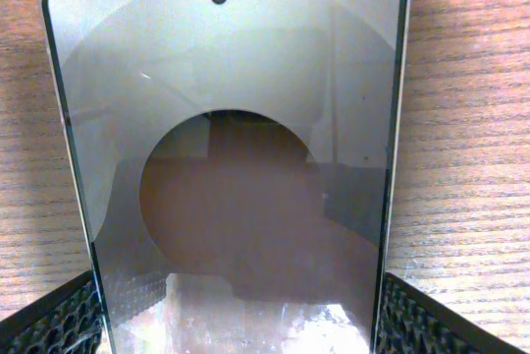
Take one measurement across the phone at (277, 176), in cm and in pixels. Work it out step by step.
True size ≈ 8.5 cm
Edges: (74, 176), (393, 176)
Size in pixels = 393 − 74 = 319 px
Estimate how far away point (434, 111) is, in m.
0.081
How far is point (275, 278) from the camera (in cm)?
9.0
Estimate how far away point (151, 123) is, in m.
0.077
